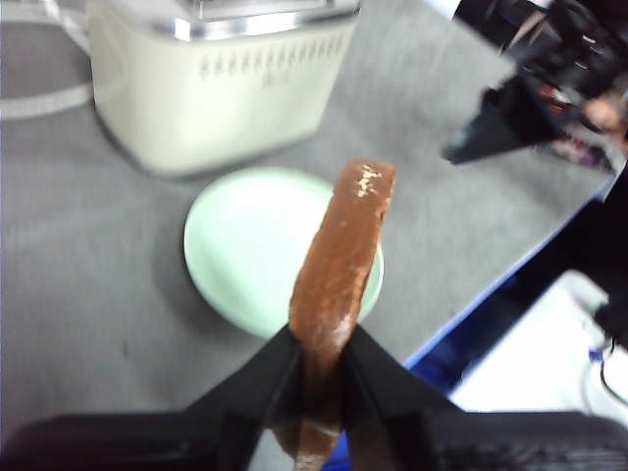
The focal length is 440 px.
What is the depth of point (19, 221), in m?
0.40
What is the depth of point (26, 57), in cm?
52.0
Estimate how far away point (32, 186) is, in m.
0.42
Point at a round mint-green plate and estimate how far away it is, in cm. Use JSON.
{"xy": [253, 221], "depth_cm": 46.1}
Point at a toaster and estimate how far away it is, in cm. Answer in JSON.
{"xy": [208, 83], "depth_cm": 38.7}
